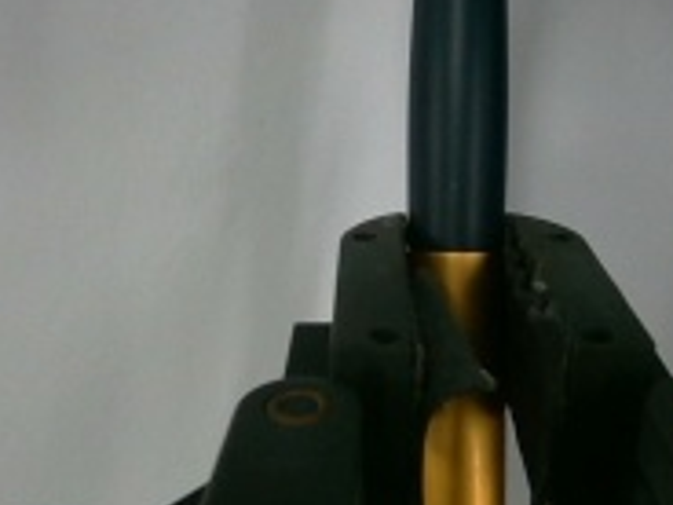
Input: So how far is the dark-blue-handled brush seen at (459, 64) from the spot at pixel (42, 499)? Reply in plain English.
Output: 12.7 centimetres or so.
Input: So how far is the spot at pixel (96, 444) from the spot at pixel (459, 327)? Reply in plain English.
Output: 10.4 centimetres or so.
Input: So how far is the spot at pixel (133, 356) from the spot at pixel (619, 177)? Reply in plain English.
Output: 10.3 centimetres or so.
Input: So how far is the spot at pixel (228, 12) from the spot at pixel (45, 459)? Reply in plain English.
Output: 9.6 centimetres or so.
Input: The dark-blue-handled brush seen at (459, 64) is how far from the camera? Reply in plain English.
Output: That's 8.5 centimetres.
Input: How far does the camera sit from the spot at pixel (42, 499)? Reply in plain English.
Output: The depth is 16.4 centimetres.
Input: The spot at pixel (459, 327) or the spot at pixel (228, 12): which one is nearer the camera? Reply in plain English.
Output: The spot at pixel (459, 327) is nearer.
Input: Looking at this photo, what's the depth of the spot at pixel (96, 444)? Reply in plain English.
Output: Roughly 16.3 centimetres.
